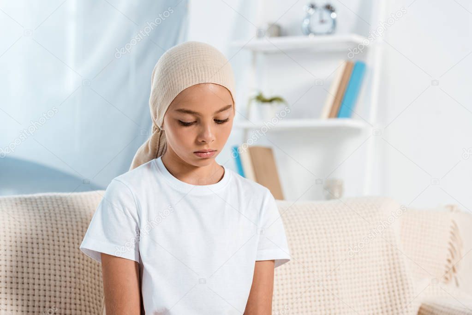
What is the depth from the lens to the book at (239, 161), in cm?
235.0
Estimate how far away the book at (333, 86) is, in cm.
226.0
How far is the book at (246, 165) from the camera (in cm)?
229.9
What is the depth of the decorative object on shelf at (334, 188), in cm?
234.2
